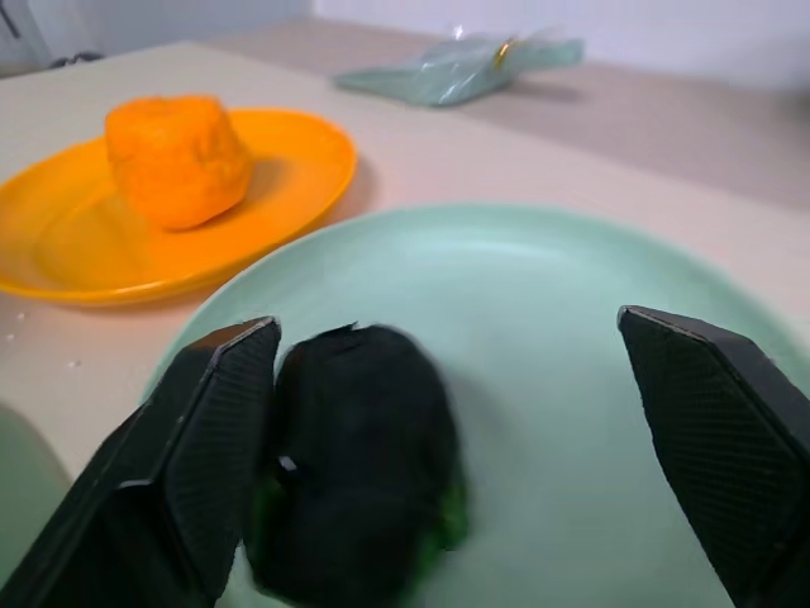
the yellow-orange lumpy chunk measured width: 61 mm
